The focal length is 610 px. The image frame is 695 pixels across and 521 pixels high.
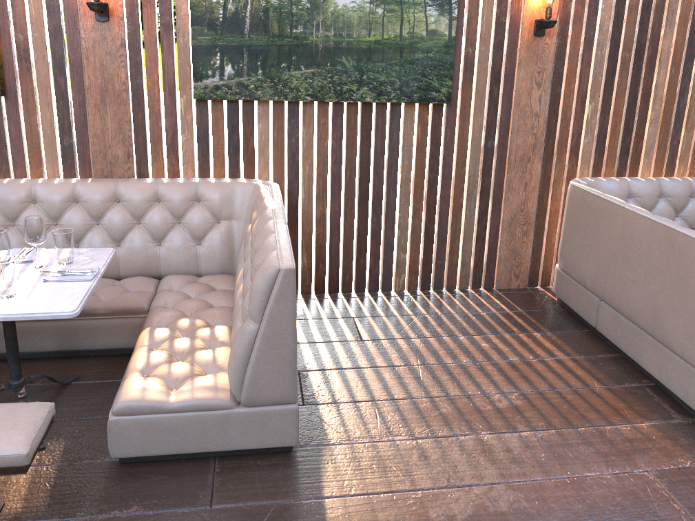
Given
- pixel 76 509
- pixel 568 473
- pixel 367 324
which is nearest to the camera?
pixel 76 509

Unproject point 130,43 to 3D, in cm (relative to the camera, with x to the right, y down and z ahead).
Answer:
(-131, -131, 359)

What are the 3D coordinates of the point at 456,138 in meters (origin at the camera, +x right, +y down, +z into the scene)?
(0.75, -0.84, 4.13)

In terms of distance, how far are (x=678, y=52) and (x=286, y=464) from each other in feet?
12.3

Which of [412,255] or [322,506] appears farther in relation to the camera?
[412,255]

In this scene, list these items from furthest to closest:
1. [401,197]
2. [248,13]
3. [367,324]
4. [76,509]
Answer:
[401,197]
[367,324]
[248,13]
[76,509]

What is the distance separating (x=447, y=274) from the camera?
14.5ft

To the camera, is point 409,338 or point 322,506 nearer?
point 322,506

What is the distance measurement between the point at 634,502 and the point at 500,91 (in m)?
2.64

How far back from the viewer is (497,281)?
14.8ft

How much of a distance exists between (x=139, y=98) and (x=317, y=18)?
1.21 m

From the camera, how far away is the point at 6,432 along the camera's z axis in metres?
2.11

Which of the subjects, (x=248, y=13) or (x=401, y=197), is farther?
(x=401, y=197)

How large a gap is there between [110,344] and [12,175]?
133 cm

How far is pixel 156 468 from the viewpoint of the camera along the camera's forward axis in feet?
8.41

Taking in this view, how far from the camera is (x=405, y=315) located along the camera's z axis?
404 cm

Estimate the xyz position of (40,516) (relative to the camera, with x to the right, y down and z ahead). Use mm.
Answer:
(-1123, 934, 2301)

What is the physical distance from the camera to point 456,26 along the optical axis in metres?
3.78

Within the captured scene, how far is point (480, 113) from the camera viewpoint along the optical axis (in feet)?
13.3

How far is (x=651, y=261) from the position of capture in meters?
3.23

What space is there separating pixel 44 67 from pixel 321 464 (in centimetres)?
279

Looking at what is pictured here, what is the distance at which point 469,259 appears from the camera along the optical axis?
4.41m

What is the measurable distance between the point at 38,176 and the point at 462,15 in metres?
2.86
